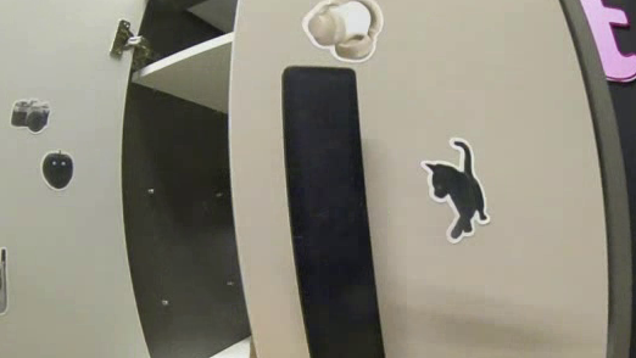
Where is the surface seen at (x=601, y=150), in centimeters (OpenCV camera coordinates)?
(20.8, -3.4, 23.7)

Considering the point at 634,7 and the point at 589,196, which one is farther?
the point at 634,7

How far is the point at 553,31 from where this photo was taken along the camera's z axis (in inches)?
9.75

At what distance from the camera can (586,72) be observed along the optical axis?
9.77 inches

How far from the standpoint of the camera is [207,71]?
511mm

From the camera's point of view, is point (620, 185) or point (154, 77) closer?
point (620, 185)

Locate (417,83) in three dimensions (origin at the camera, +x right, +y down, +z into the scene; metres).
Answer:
(0.051, -0.060, 0.201)

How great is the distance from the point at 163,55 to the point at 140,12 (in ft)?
0.298

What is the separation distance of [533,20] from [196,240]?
0.544 m

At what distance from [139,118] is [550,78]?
48.6 centimetres

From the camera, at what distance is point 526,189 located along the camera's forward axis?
21.2 centimetres

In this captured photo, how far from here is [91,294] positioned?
0.363m

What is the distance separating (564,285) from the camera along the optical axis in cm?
20.9

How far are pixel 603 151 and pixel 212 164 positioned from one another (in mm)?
574

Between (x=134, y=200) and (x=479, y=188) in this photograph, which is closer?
(x=479, y=188)

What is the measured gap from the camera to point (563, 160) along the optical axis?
0.225 meters

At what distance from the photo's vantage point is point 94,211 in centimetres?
39.7
